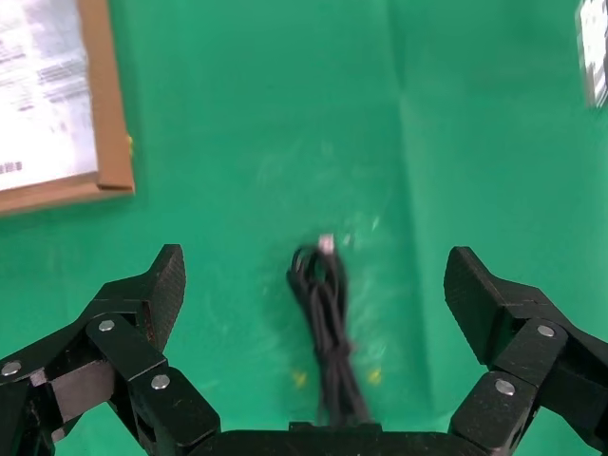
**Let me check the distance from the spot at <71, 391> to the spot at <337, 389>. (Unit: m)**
0.265 meters

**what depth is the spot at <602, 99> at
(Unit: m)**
0.297 meters

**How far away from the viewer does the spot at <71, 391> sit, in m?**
0.097 meters

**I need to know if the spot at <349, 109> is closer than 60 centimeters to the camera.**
yes

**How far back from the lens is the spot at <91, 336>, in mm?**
99 millimeters

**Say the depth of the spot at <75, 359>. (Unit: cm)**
9.8 centimeters

